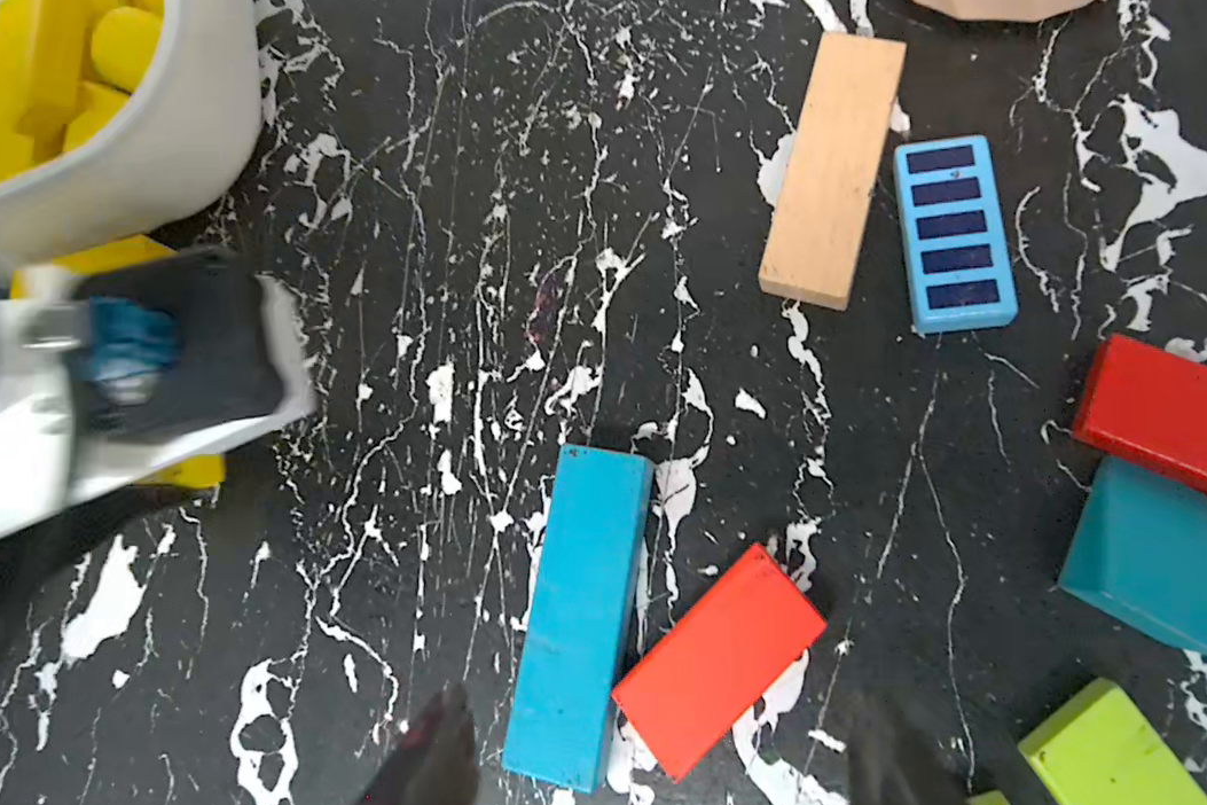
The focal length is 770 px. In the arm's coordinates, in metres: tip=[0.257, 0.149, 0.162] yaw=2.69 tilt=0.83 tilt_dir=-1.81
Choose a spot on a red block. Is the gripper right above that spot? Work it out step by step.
Red block: at (720, 666)
Going straight down, the gripper lands at: (770, 650)
Error right in the picture: about -0.015 m
Error up in the picture: about -0.004 m
Picture right, in the arm's axes = (cos(yaw), sin(yaw)) = (cos(2.69), sin(2.69)) = (-0.900, 0.436)
Picture up, in the arm's axes = (-sin(yaw), cos(yaw)) = (-0.436, -0.900)
Move = error right * picture right + error up * picture up = -0.015 * (-0.900, 0.436) + (-0.004) * (-0.436, -0.900) = (0.015, -0.003) m
New position = tip + move = (0.257, 0.149) + (0.015, -0.003) = (0.272, 0.146) m
Length of the move = sqrt(0.015^2 + (-0.003)^2) = 0.015 m
Lined up (within 0.02 m)? 0.015 < 0.02, so yes
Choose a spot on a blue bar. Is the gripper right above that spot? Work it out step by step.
Blue bar: at (577, 615)
Going straight down, the gripper lands at: (770, 650)
Error right in the picture: about -0.058 m
Error up in the picture: about 0.008 m
Picture right, in the arm's axes = (cos(yaw), sin(yaw)) = (cos(2.69), sin(2.69)) = (-0.900, 0.436)
Picture up, in the arm's axes = (-sin(yaw), cos(yaw)) = (-0.436, -0.900)
Move = error right * picture right + error up * picture up = -0.058 * (-0.900, 0.436) + 0.008 * (-0.436, -0.900) = (0.049, -0.032) m
New position = tip + move = (0.257, 0.149) + (0.049, -0.032) = (0.306, 0.117) m
Length of the move = sqrt(0.049^2 + (-0.032)^2) = 0.059 m
Lined up (within 0.02 m)? 0.059 >= 0.02, so no
